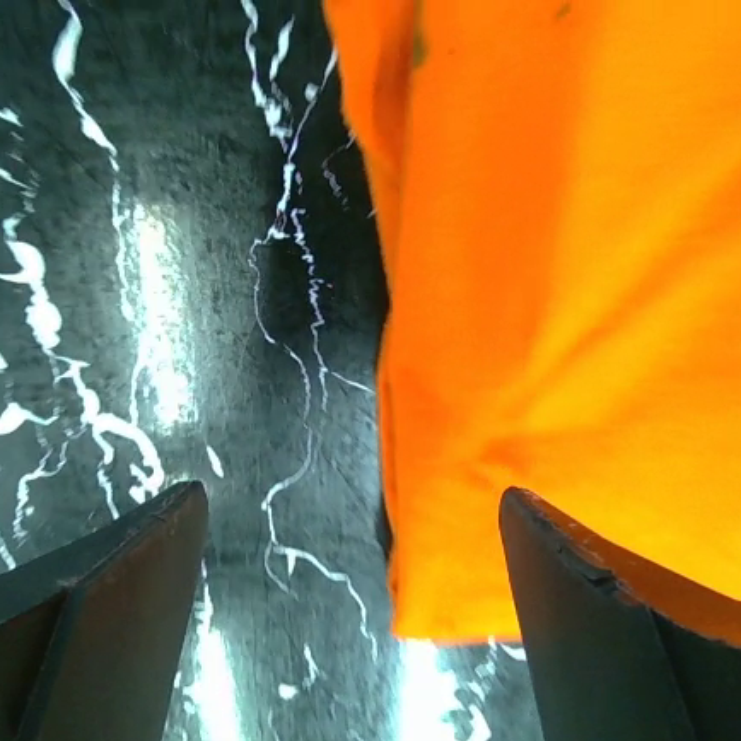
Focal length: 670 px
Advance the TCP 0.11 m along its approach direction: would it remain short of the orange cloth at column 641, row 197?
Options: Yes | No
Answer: No
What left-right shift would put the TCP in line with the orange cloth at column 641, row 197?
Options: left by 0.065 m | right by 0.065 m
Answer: right by 0.065 m
